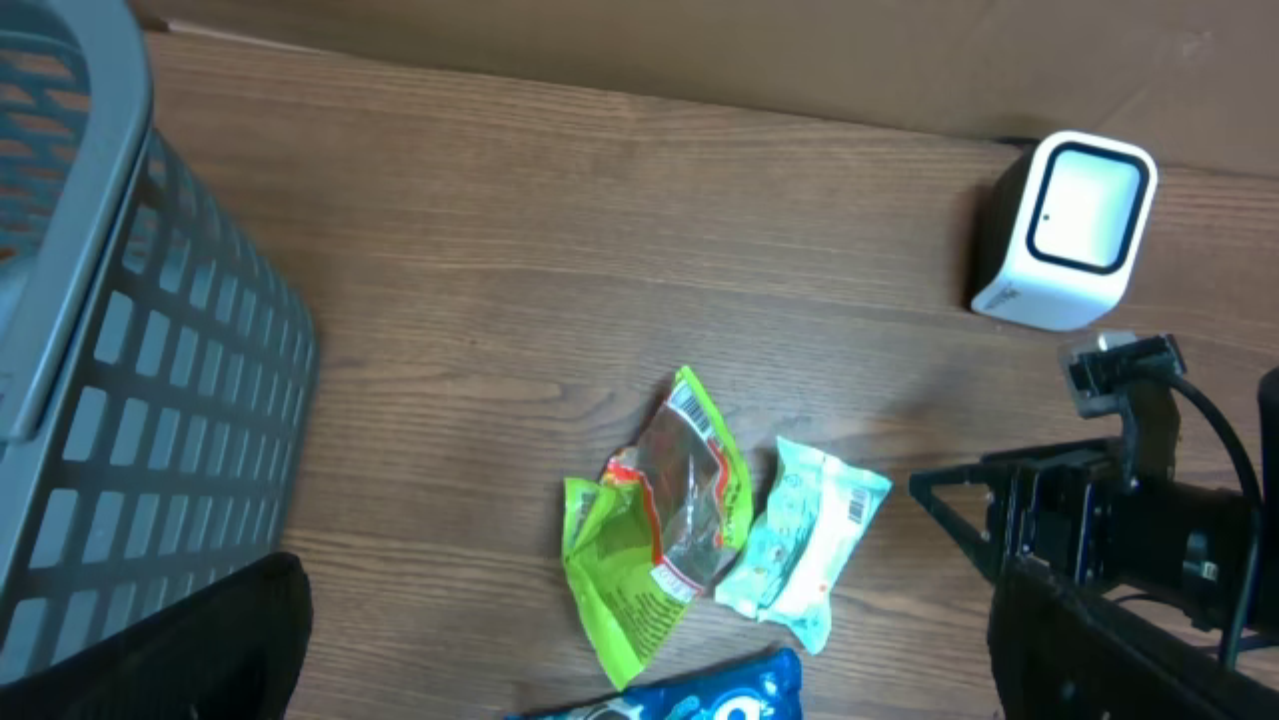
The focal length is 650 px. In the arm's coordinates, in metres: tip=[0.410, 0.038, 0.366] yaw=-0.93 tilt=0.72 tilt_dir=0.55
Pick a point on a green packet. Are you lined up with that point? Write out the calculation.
Green packet: at (660, 519)
Going straight down, the gripper lands at: (600, 549)
Gap right in the image ≈ 0.037 m
Gap up in the image ≈ 0.019 m
Image right, in the arm's axes = (cos(yaw), sin(yaw)) = (cos(-0.93), sin(-0.93)) = (0.598, -0.802)
Image up, in the arm's axes = (-sin(yaw), cos(yaw)) = (0.802, 0.598)
Move = gap right · image right + gap up · image up = 0.037 · (0.598, -0.802) + 0.019 · (0.802, 0.598) = (0.037, -0.018) m
New position = tip + move = (0.410, 0.038) + (0.037, -0.018) = (0.447, 0.020) m
Length of the move = √(0.037² + (-0.018)²) = 0.041 m
Lined up (within 0.02 m)? 0.041 ≥ 0.02, so no
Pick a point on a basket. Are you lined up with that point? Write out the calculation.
Basket: at (156, 333)
Going straight down, the gripper lands at: (600, 549)
Gap right in the image ≈ -0.190 m
Gap up in the image ≈ 0.088 m
Image right, in the arm's axes = (cos(yaw), sin(yaw)) = (cos(-0.93), sin(-0.93)) = (0.598, -0.802)
Image up, in the arm's axes = (-sin(yaw), cos(yaw)) = (0.802, 0.598)
Move = gap right · image right + gap up · image up = -0.190 · (0.598, -0.802) + 0.088 · (0.802, 0.598) = (-0.043, 0.205) m
New position = tip + move = (0.410, 0.038) + (-0.043, 0.205) = (0.367, 0.243) m
Length of the move = √((-0.043)² + 0.205²) = 0.209 m
Lined up (within 0.02 m)? 0.209 ≥ 0.02, so no
